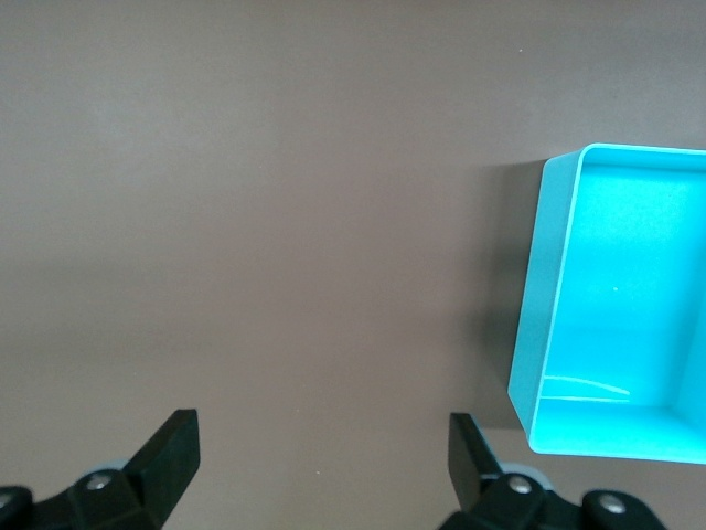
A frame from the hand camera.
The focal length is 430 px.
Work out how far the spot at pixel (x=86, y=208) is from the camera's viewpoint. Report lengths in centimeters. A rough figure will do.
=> 51 centimeters
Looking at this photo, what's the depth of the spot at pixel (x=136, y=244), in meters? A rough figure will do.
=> 0.51 meters
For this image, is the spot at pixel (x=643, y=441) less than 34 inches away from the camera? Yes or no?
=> yes
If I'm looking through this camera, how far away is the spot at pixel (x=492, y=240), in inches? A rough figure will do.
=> 20 inches
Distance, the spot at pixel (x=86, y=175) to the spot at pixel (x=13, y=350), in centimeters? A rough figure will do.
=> 25 centimeters
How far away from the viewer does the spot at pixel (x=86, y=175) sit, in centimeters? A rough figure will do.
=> 50 centimeters
